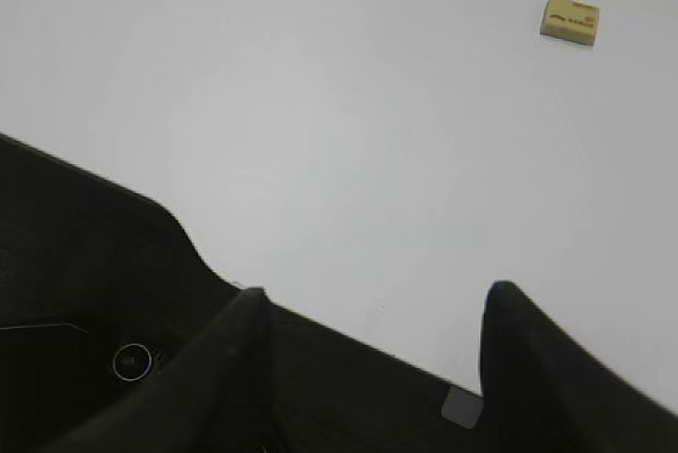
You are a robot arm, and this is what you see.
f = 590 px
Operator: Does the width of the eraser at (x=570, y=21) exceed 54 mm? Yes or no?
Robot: no
